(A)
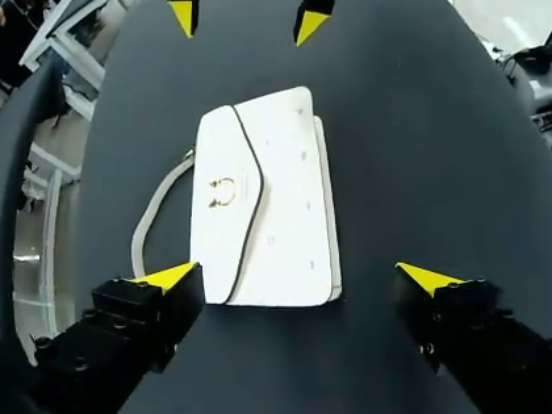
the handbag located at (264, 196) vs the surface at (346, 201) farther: the surface at (346, 201)
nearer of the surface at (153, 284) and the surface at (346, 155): the surface at (153, 284)
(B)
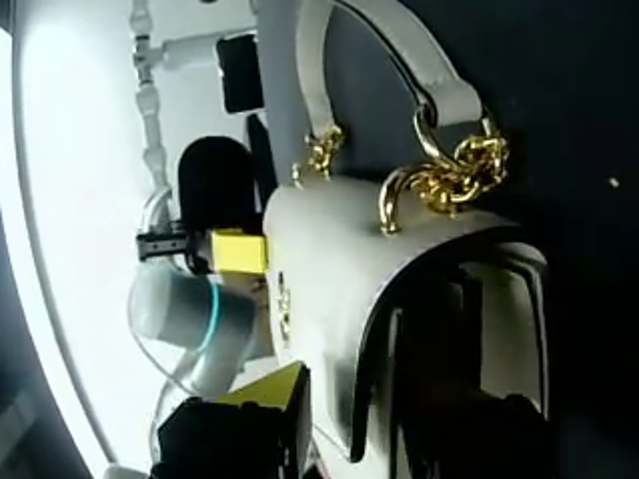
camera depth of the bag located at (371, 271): 9.9 cm
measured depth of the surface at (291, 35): 34.1 cm
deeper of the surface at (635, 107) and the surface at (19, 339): the surface at (19, 339)
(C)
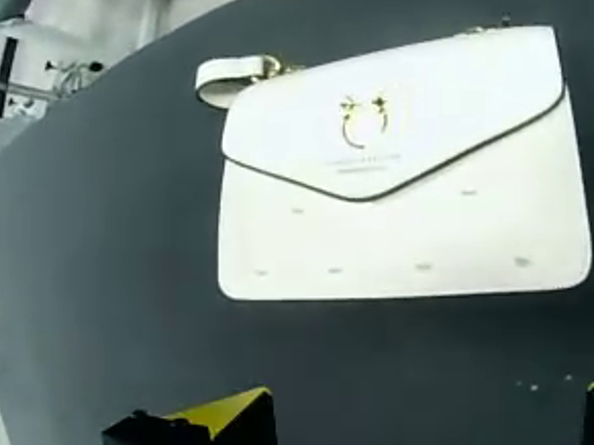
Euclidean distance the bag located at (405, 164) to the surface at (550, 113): 6.9 cm
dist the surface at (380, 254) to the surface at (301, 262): 4.4 cm
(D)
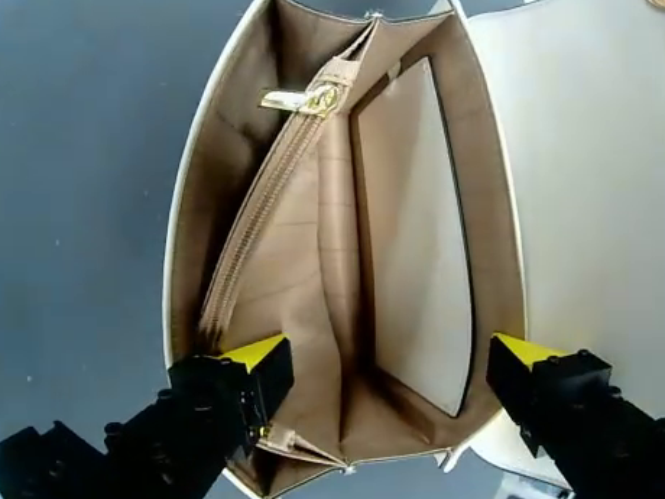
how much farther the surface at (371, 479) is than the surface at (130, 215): 8.1 cm
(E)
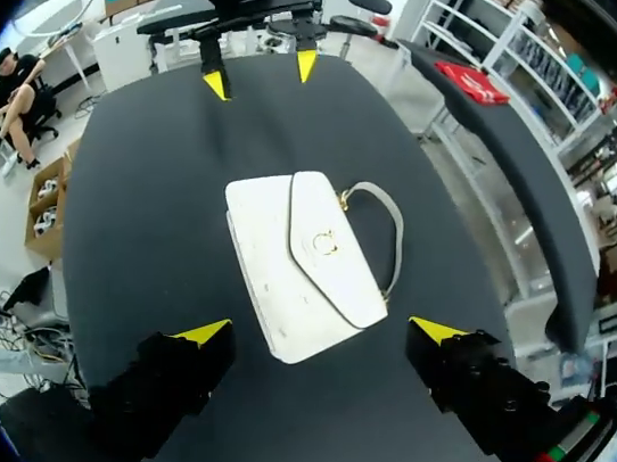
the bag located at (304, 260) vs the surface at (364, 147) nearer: the bag located at (304, 260)
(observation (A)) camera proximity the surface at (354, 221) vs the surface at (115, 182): the surface at (354, 221)
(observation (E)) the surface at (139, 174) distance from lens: 30.0 cm
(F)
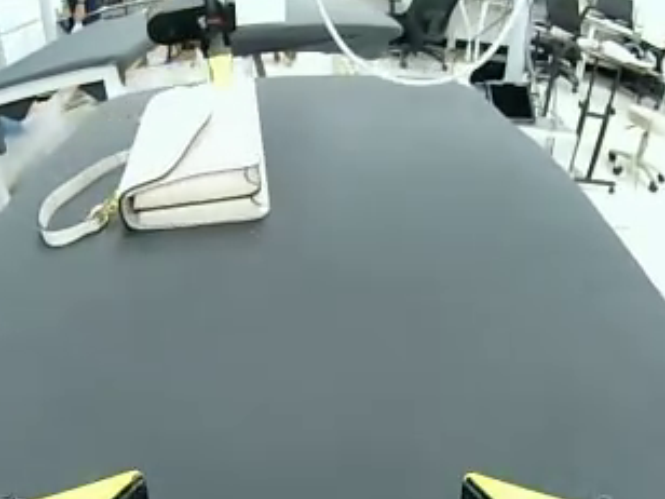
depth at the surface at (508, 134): 65.2 cm
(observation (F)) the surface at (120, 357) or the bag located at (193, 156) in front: the surface at (120, 357)
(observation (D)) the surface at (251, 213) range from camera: 7.9 cm
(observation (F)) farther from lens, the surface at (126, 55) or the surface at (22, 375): the surface at (126, 55)
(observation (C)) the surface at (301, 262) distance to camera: 22.1 cm
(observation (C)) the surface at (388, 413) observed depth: 25.6 cm
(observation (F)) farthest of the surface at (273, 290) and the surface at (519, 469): the surface at (273, 290)
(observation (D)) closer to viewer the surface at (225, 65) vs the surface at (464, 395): the surface at (225, 65)
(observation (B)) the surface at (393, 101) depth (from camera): 16.6 cm
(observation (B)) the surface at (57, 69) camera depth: 246.2 cm
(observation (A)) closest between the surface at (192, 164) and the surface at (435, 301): the surface at (435, 301)
